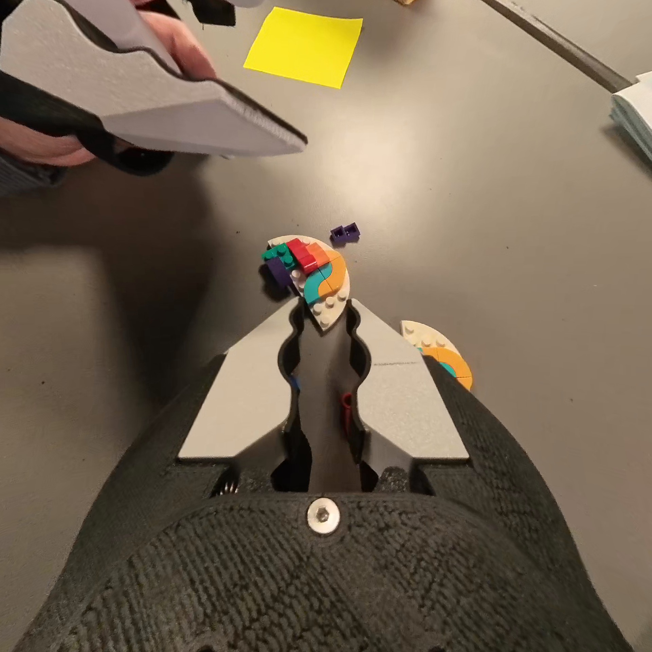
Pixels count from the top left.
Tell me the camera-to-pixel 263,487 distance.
Approximately 5.8 cm.
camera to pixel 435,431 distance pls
Close to 6.9 cm.
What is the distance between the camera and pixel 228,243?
Estimated at 16.5 cm.
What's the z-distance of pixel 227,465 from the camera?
The camera is 6.3 cm from pixel 227,465.
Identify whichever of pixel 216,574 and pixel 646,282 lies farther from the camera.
Pixel 646,282 is farther.
